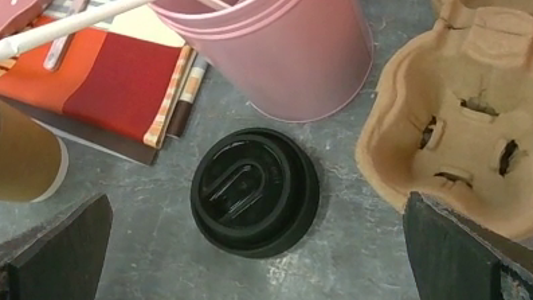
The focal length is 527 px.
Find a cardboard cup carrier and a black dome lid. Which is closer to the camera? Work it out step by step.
Cardboard cup carrier: at (508, 66), depth ≈ 27.5 cm
Black dome lid: at (254, 193), depth ≈ 34.4 cm
Compare the depths: 27.5 < 34.4
Answer: cardboard cup carrier
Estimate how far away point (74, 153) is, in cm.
44.7
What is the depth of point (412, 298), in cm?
32.2
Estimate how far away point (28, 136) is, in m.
0.398
